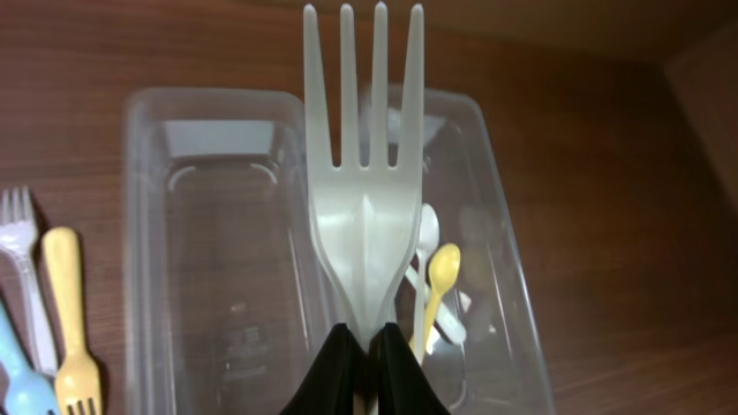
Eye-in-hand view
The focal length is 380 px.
How far is the point at column 573, row 372 from where the picture was taken, in centimetres?
Answer: 41.9
What's the spatial distance between the point at column 559, row 102 and the point at column 37, row 99, in centimetres?
Answer: 66.6
the camera and the point at column 37, row 99 less than 10cm apart?
Answer: No
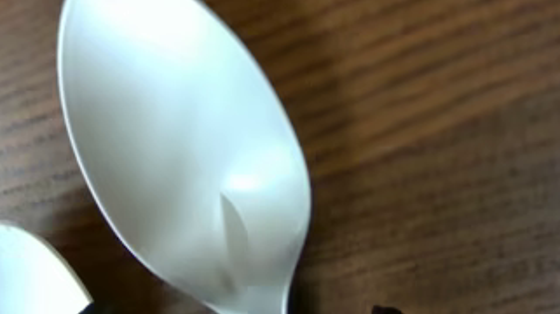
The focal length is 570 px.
How far is the point at column 177, row 145 from where the picture was taken, in centimetres?
Answer: 9.7
What's the spatial distance between the point at column 412, row 241 and the point at column 173, row 16, in centimetres?
Answer: 5.9
the camera and the point at column 79, row 93 less than 4cm apart?
Answer: No
